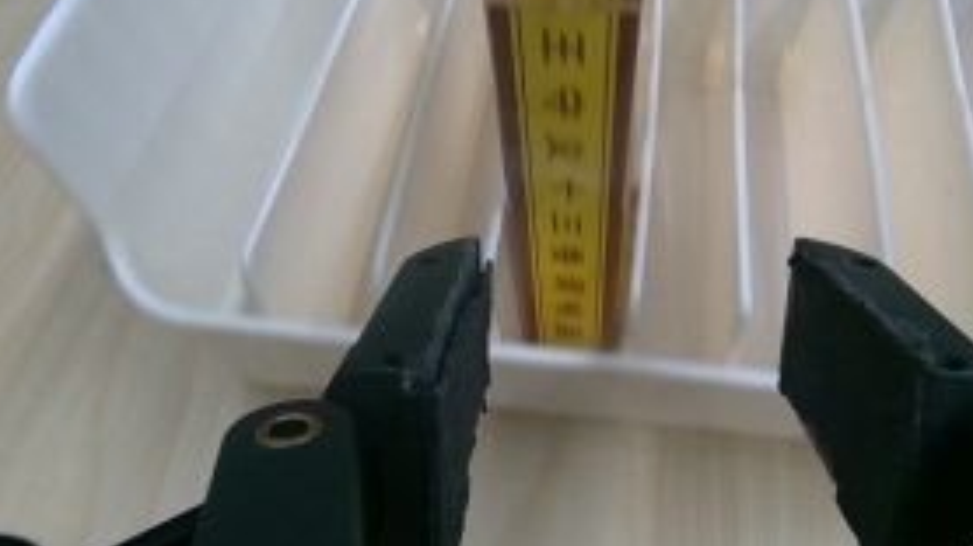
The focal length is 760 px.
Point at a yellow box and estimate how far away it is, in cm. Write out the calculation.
Position in the image: (565, 117)
Edges: (497, 83), (630, 91)
Size in the image = sqrt((630 - 497)^2 + (91 - 83)^2) = 133 px
Physical size: about 2.4 cm
Depth = focal length * physical size / size in the image = 760 * 2.4 / 133 = 13.7 cm
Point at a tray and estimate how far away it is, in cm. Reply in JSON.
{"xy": [148, 96], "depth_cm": 17.4}
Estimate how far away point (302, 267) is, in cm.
18.4
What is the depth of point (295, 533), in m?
0.056
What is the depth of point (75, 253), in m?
0.228
